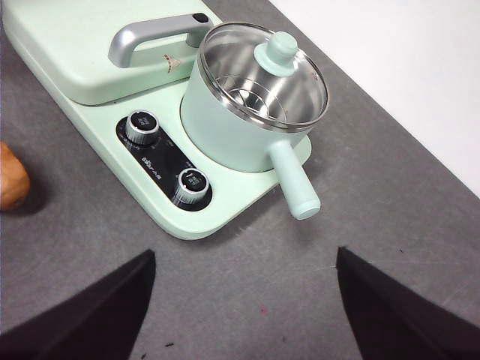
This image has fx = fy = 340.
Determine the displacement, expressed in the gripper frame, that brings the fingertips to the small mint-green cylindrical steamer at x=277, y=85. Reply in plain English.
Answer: Shift 3.8 centimetres right, 2.9 centimetres up and 31.3 centimetres forward.
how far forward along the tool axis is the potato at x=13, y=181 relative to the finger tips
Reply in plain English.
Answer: Approximately 17.8 centimetres.
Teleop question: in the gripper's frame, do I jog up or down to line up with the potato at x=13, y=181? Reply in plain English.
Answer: In the gripper's frame, pointing straight at the potato at x=13, y=181 requires the gripper to move down.
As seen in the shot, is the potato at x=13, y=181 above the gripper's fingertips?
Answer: Yes.
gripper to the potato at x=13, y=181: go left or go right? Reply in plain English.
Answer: Looks like left.
